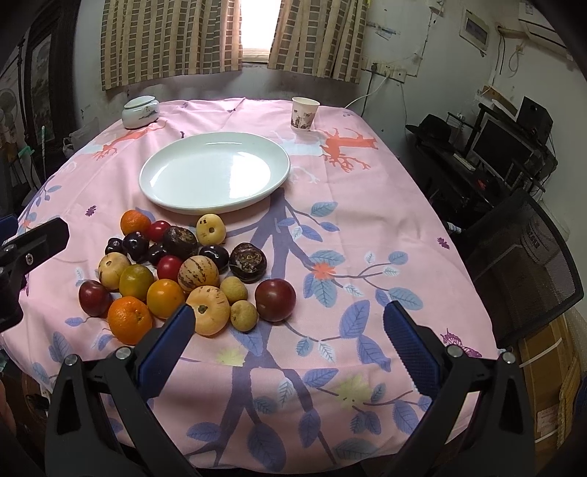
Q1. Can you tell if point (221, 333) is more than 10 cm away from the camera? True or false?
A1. True

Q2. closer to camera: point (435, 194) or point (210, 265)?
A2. Point (210, 265)

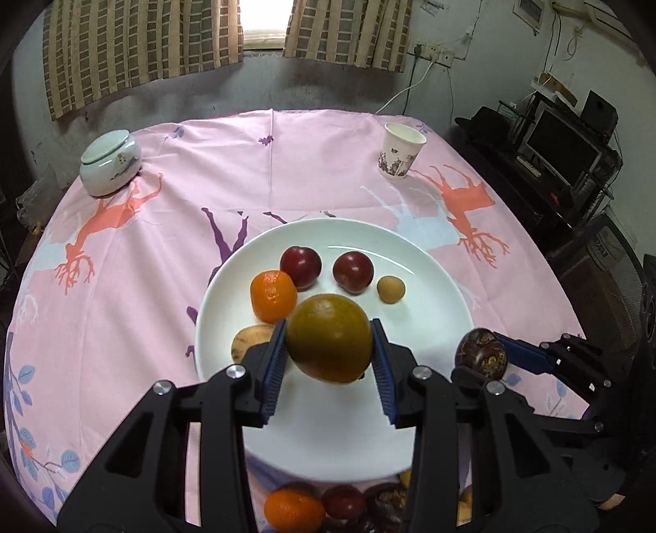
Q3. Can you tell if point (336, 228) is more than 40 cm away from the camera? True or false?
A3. False

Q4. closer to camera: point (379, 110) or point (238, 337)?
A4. Point (238, 337)

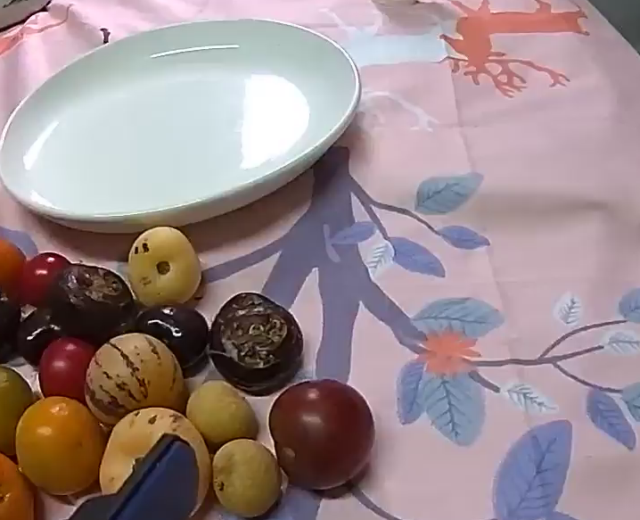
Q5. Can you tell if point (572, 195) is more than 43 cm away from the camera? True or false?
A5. False

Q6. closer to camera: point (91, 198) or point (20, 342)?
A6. Point (20, 342)

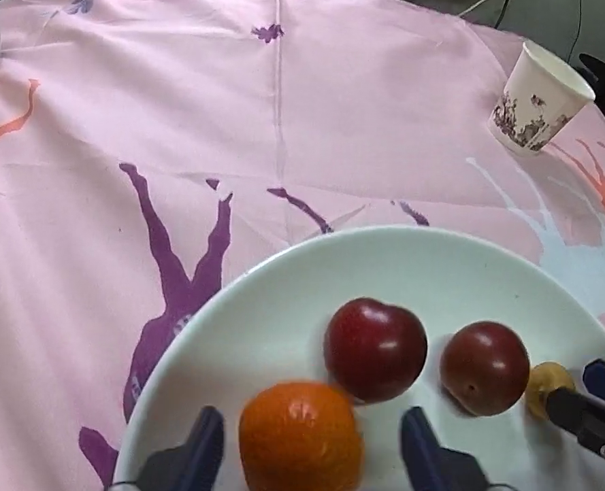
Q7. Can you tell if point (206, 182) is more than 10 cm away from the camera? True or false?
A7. True

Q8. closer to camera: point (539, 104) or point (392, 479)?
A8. Point (392, 479)

